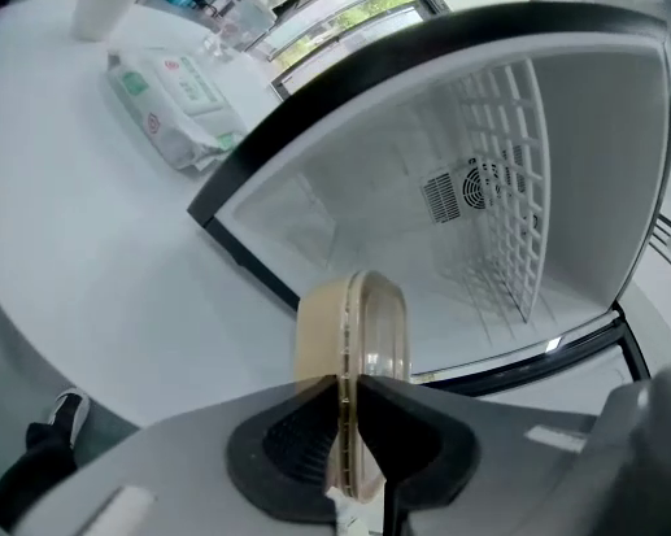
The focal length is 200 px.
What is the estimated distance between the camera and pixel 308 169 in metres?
0.289

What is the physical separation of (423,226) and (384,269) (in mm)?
121

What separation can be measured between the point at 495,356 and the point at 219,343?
1.254ft

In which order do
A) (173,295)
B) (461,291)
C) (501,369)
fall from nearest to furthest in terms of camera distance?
1. (173,295)
2. (501,369)
3. (461,291)

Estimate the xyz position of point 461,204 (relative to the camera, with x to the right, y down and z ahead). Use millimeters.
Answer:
(218, -115, 300)

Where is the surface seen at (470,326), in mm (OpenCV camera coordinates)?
(240, 102, 295)

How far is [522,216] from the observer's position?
0.179 metres

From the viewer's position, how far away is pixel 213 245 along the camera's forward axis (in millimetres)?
184

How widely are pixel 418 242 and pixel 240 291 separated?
1.038 ft

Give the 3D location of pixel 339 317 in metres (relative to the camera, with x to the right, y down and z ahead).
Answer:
(0.002, 0.029, 0.112)

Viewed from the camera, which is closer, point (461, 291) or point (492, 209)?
point (492, 209)

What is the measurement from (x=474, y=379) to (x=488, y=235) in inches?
10.45

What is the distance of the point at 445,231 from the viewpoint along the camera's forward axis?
1.111 feet

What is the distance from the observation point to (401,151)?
26.2cm

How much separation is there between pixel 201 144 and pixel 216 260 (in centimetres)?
11.9

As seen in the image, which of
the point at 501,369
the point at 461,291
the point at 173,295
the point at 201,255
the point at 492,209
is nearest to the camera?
the point at 173,295

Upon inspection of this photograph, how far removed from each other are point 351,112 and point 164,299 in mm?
190

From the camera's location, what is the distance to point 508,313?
0.868ft

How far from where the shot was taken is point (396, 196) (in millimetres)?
309

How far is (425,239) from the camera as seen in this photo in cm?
35.5

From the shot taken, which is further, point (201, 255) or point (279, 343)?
point (279, 343)

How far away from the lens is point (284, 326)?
241 millimetres

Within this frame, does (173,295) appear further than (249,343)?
No
